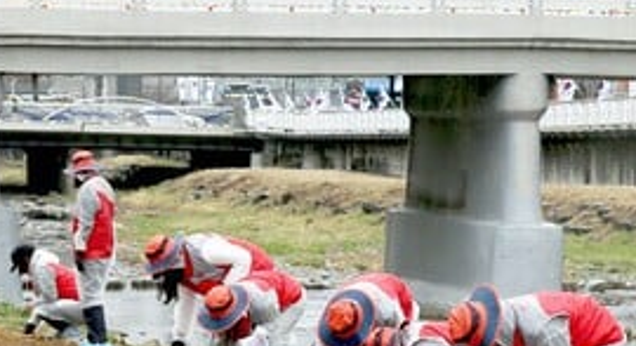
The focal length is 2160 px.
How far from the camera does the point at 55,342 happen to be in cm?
2200

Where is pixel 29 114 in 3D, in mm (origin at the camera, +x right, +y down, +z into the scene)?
(-10127, -2079, 75709)

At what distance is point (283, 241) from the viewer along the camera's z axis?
168 feet

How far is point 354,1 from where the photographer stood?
116 feet

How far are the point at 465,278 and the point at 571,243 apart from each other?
12.5 m

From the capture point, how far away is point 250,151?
74515 millimetres

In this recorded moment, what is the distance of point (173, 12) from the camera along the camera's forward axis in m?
34.4

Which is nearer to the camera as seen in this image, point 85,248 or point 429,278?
point 85,248

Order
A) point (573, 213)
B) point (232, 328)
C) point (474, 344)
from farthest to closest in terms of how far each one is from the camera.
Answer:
point (573, 213) → point (232, 328) → point (474, 344)

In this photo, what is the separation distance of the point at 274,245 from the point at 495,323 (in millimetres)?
37107

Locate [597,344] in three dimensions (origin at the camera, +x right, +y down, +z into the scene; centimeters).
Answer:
(168, 104, 1312)

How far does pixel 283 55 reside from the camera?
35.4 m

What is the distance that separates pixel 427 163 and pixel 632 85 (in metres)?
42.3

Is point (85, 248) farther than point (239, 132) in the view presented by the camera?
No

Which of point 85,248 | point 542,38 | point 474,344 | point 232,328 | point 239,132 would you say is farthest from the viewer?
point 239,132

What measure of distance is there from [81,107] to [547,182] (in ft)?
73.6

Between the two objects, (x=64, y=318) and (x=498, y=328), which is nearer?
(x=498, y=328)

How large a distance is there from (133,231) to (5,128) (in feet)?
50.8

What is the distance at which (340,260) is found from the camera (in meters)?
46.5

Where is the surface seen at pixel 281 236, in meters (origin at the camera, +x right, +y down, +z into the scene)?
(-0.88, 1.54, 52.49)

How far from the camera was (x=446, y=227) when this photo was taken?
37.4m

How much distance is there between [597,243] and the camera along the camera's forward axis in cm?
4851

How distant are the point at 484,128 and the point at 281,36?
403 centimetres
